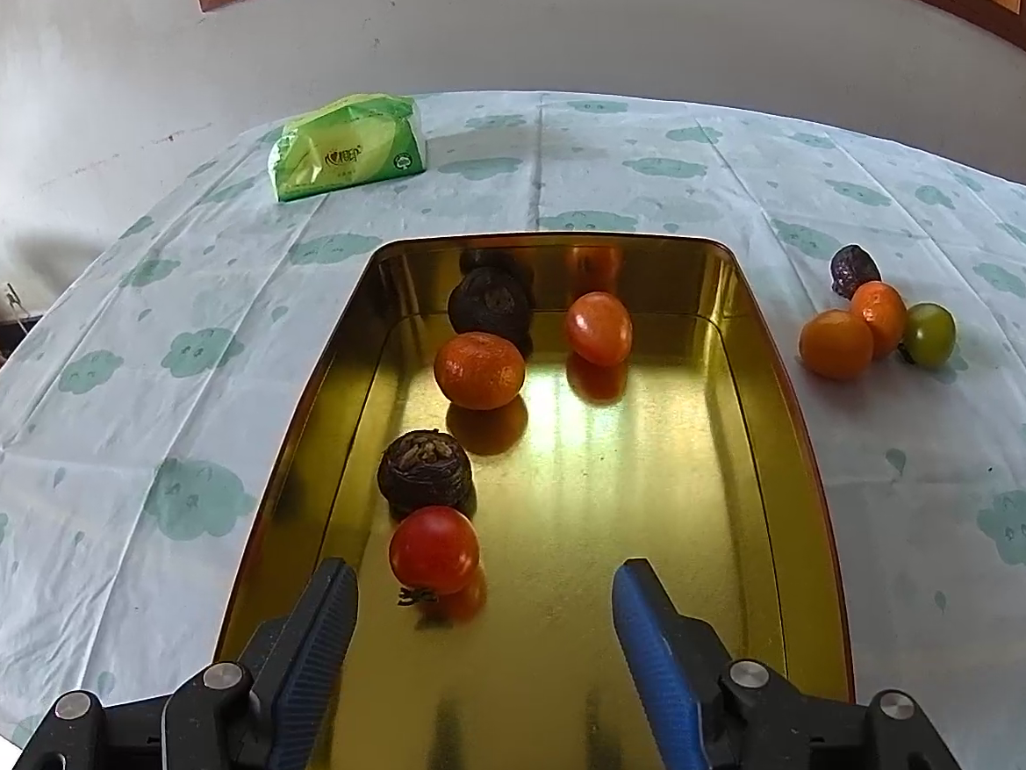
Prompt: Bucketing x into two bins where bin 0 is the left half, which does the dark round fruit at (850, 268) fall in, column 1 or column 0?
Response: Column 1.

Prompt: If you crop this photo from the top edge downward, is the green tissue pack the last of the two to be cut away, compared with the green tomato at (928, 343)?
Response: No.

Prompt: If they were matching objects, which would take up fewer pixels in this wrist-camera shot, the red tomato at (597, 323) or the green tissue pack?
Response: The green tissue pack.

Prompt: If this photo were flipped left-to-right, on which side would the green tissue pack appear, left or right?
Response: Right.

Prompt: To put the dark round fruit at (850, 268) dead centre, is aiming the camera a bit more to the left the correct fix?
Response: No.

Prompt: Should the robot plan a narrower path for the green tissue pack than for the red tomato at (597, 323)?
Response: No.

